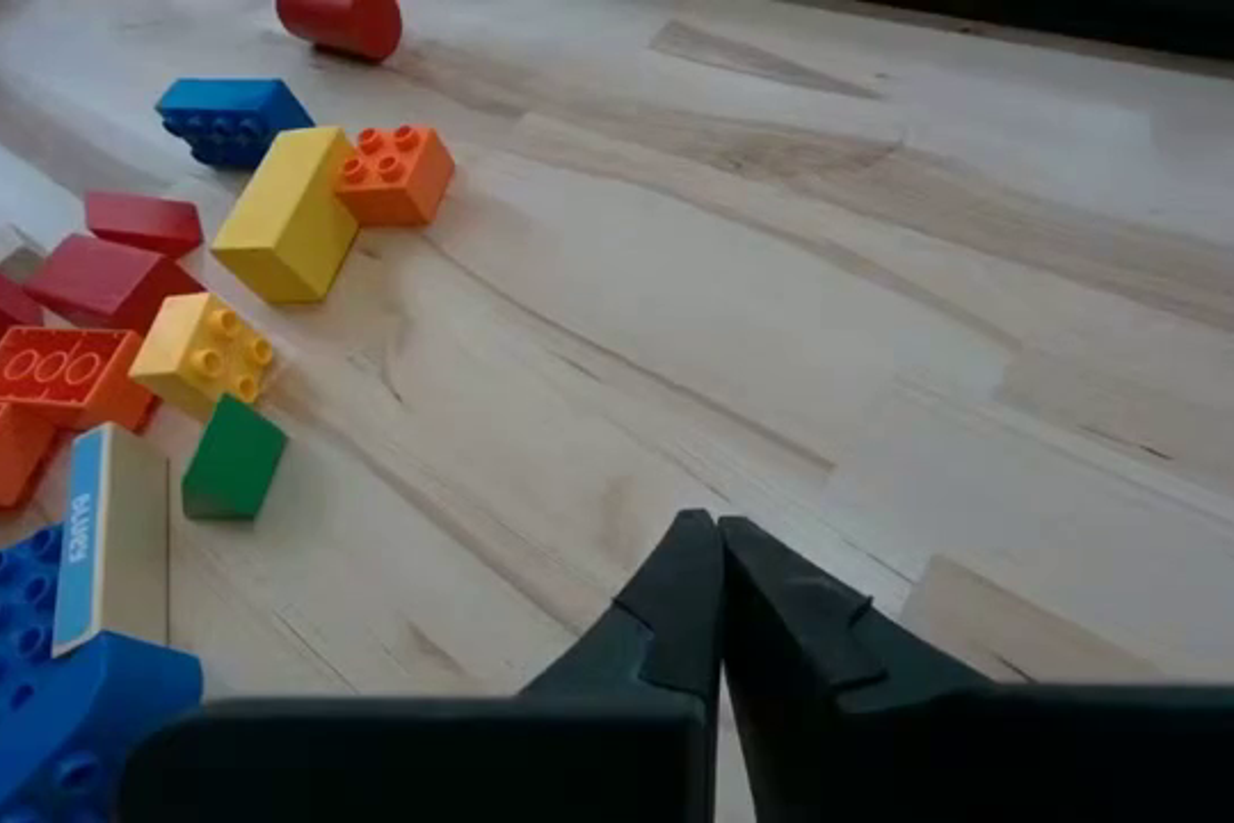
After the wrist spins the camera 360 degrees about its viewing axis, where does the green block @ (234, 458) appear, left or right?
left
With the photo rotated by one half turn, is the green block @ (234, 458) to the left or right of the blue brick @ (44, 664)?
left
